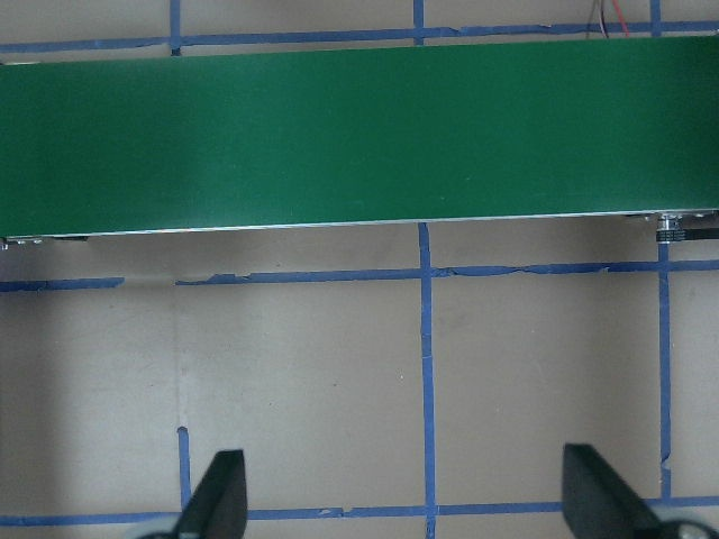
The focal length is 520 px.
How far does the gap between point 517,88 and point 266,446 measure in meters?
0.411

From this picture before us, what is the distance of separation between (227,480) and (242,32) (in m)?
0.489

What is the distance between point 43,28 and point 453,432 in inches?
22.71

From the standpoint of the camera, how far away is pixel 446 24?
51.3 cm

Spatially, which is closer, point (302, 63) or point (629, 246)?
point (302, 63)

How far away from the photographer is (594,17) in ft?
1.681

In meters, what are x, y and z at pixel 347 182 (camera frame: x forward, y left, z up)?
(0.443, 0.016, 0.071)

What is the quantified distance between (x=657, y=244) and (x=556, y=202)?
0.151 meters

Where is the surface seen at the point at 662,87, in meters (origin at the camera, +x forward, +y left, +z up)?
(0.444, -0.254, 0.154)

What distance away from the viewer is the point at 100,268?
517 mm

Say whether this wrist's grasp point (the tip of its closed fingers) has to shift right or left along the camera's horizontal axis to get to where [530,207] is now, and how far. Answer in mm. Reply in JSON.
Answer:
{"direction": "right", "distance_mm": 130}

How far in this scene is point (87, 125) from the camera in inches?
17.57

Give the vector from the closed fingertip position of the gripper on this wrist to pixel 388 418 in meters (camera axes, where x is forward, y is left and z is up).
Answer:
(0.361, -0.011, -0.093)

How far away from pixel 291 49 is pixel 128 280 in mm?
281

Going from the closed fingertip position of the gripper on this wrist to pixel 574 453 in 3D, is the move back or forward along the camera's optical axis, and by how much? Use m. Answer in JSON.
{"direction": "back", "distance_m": 0.021}

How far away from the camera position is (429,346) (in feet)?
1.703

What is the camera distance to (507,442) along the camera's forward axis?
1.707 feet

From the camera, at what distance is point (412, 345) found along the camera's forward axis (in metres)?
0.519

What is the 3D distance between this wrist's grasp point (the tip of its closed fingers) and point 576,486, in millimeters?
50

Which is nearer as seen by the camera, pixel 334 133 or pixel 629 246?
pixel 334 133

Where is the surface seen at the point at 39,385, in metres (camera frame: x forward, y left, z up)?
(0.519, 0.327, -0.120)

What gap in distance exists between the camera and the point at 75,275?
518mm

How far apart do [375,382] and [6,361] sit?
0.372 metres

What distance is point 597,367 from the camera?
1.703 feet
